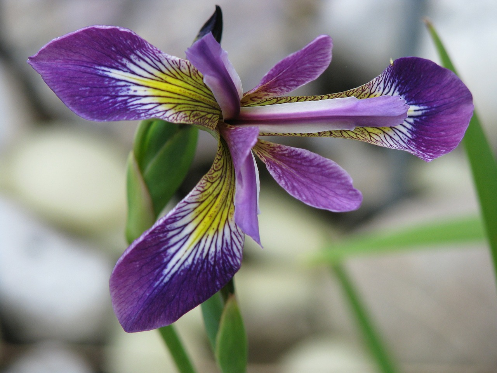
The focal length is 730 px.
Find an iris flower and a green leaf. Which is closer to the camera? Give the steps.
Iris flower: pixel (237, 127), depth ~ 12.5 cm
Green leaf: pixel (404, 239), depth ~ 19.4 cm
Compare the depths: 12.5 < 19.4
Closer: iris flower
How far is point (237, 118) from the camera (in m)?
0.129
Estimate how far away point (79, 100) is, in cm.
11.8
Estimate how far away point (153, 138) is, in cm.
14.0
